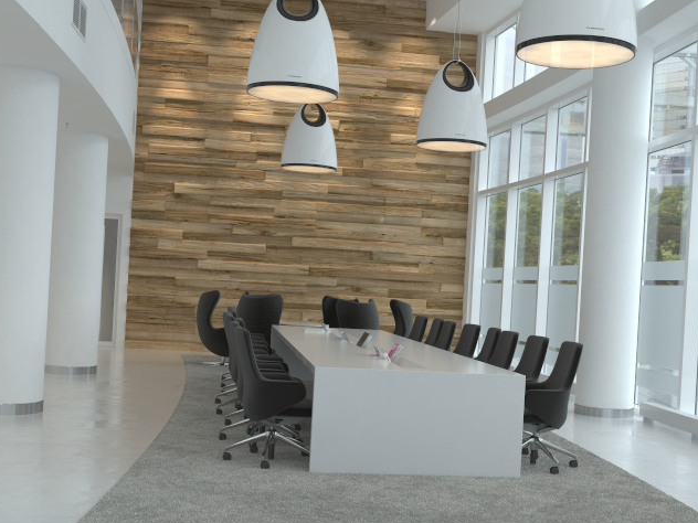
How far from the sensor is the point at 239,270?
1790cm

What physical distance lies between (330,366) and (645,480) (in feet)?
8.13

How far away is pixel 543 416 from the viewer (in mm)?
7146

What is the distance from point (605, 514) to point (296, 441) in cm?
244

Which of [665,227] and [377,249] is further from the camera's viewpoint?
[377,249]

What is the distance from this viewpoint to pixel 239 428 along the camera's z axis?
8.54m

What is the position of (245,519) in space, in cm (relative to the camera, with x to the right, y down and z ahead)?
(-56, 140, 527)

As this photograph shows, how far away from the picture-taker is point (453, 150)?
40.4ft

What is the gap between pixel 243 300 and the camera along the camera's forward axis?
45.4 feet

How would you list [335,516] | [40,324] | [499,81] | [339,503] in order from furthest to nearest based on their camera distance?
[499,81], [40,324], [339,503], [335,516]

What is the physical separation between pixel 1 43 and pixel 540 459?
5.44 meters

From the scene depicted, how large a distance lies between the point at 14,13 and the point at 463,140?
585 cm

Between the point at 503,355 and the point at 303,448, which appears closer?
the point at 303,448

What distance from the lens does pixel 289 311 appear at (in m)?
18.0

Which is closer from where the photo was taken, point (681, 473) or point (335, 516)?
point (335, 516)

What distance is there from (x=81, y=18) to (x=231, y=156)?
9.11 metres

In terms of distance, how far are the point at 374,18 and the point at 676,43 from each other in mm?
8259

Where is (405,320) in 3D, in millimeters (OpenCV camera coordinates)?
(877, 910, 15009)

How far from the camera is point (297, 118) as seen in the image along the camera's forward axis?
15.0m

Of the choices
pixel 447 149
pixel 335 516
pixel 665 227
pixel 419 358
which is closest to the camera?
pixel 335 516

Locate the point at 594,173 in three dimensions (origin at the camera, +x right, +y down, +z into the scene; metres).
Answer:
(2.79, -1.00, 11.07)

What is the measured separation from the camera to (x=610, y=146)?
10.9m

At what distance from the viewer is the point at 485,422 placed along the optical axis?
6.85 metres
